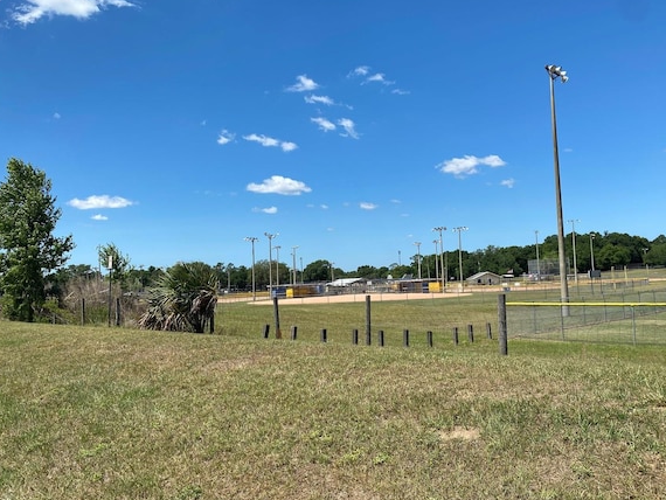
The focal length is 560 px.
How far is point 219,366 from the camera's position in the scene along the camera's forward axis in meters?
7.47

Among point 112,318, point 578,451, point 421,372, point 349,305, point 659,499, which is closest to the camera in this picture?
point 659,499

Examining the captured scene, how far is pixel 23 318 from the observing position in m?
19.3

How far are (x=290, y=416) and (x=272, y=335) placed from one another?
11.2 meters

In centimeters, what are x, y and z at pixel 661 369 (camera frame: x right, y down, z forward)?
(369, 135, 625)

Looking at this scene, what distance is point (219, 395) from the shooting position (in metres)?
6.17

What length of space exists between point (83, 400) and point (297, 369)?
2538 mm

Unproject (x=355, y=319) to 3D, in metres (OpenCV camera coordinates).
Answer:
(1.05, 3.20, 25.70)

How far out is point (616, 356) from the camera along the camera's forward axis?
1122 cm

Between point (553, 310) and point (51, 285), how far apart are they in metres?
22.4

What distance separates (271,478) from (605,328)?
57.3ft

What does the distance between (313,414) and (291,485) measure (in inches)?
46.8

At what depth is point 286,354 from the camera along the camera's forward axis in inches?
314

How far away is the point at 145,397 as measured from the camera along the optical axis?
6427 millimetres

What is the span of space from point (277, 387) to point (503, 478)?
3.04m

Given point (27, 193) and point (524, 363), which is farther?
point (27, 193)

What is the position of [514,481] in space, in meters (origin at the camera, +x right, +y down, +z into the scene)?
(1.21, 1.54, 3.72)

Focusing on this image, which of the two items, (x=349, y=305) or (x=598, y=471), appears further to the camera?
(x=349, y=305)

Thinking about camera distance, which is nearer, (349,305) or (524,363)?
(524,363)

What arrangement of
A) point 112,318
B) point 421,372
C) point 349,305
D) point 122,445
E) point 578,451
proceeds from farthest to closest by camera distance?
point 349,305
point 112,318
point 421,372
point 122,445
point 578,451

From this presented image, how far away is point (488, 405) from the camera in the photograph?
5.00m

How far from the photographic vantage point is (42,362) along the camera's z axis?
8978 millimetres

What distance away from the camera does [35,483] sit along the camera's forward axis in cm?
473
